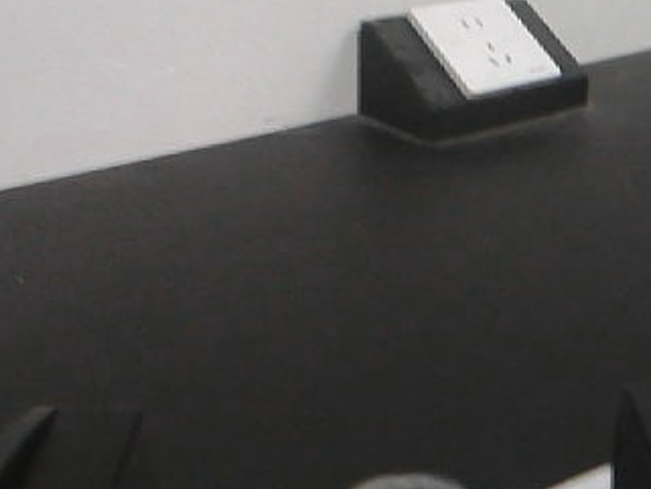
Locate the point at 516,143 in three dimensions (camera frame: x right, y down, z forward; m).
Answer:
(0.130, -0.069, 0.671)

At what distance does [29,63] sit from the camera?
597 millimetres

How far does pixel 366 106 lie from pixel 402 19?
6.7 cm

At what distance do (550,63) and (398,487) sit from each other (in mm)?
639

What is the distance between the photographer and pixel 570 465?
1.167ft

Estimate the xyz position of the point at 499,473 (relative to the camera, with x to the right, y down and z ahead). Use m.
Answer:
(0.062, 0.081, 0.352)

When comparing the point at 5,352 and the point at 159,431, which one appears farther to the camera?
the point at 5,352

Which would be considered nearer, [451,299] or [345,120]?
[451,299]

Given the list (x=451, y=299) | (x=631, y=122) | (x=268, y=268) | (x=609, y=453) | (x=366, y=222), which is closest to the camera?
(x=609, y=453)

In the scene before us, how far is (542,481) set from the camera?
13.71 inches

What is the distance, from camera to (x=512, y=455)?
1.187ft

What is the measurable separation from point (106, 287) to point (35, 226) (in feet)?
0.299

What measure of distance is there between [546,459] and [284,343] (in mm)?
130

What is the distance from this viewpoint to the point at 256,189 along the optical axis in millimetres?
604

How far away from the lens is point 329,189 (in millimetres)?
602

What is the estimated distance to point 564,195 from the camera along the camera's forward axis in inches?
22.95

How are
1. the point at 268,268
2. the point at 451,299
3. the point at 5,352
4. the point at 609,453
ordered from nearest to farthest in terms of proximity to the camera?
1. the point at 609,453
2. the point at 5,352
3. the point at 451,299
4. the point at 268,268

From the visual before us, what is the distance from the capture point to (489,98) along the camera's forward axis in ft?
2.213

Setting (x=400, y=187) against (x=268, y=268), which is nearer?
(x=268, y=268)

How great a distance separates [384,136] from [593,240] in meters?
0.202

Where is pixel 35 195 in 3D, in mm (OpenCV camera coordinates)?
(-170, -29, 601)

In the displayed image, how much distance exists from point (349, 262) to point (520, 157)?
0.624 feet

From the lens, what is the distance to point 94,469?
10.6 cm
